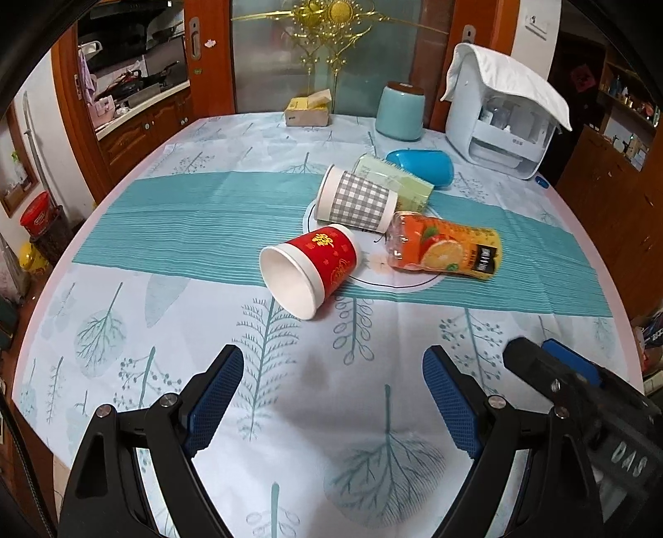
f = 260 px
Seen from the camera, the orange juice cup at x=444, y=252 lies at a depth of 241 mm.
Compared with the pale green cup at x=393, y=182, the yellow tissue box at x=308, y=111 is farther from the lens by 203 mm.
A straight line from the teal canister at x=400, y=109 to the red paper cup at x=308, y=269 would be 489 mm long.
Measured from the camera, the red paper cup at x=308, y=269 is 197 mm away.
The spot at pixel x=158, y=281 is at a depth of 252 mm.
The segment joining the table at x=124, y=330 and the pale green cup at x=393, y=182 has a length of 367 mm.
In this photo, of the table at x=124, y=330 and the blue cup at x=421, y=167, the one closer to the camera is the table.
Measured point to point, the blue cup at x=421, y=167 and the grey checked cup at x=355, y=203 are 170 mm apart.
